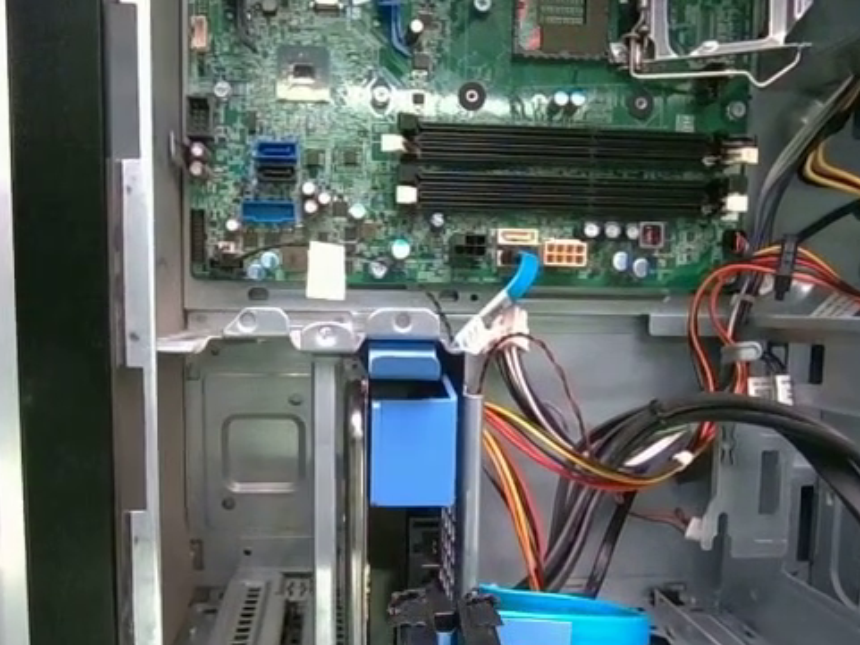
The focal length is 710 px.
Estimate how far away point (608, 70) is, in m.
0.304
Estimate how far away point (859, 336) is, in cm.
24.6
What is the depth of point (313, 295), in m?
0.248
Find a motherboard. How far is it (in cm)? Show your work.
Pixel: (415, 104)
Edge pixels: (186, 112), (746, 112)
Size in pixels = 746 - 186 = 560 px
Physical size ≈ 24.1 cm
Depth = focal length * physical size / size in pixels = 710 * 24.1 / 560 = 30.6 cm
